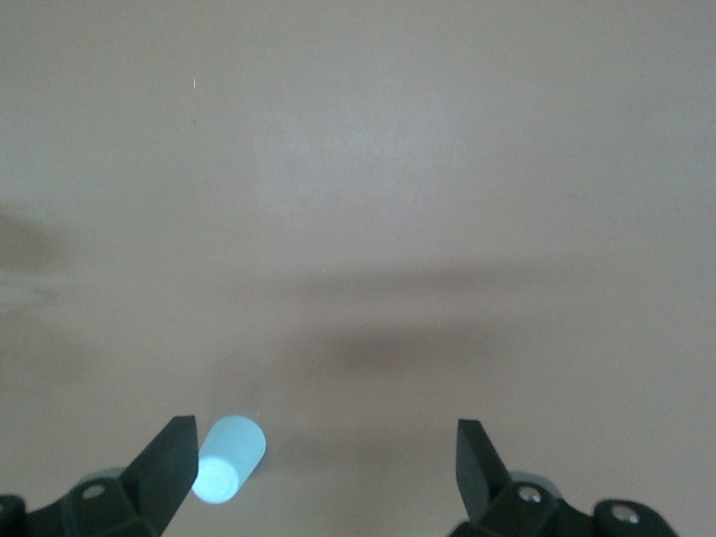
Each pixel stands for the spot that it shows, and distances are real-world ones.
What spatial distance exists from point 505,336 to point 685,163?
0.930ft

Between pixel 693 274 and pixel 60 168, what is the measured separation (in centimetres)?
76.2

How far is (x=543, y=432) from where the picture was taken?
548 mm

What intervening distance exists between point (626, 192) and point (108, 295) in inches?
24.89

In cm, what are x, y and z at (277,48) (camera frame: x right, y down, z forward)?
(-9.1, -24.8, 49.6)

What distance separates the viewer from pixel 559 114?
0.49m

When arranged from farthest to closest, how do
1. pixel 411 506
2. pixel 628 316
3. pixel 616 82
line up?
pixel 411 506
pixel 628 316
pixel 616 82

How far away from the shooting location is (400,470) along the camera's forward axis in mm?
564

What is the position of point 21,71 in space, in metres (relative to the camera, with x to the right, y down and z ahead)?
(-0.391, -0.229, 0.511)

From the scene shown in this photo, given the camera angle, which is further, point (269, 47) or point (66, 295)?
point (66, 295)

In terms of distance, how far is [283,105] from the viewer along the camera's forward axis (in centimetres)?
50.4

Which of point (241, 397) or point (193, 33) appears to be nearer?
point (193, 33)

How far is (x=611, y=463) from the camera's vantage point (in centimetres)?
55.1

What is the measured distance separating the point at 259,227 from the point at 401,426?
11.97 inches

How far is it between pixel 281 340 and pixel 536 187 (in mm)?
354

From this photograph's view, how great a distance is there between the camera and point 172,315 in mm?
546

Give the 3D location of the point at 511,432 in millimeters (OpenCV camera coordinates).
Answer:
(192, 206, 550)

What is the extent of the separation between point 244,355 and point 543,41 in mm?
504

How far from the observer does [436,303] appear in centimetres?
53.1

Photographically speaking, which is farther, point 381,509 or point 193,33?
point 381,509

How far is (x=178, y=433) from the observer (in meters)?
0.14

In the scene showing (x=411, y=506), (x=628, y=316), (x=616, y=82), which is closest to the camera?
(x=616, y=82)

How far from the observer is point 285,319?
54.1 cm
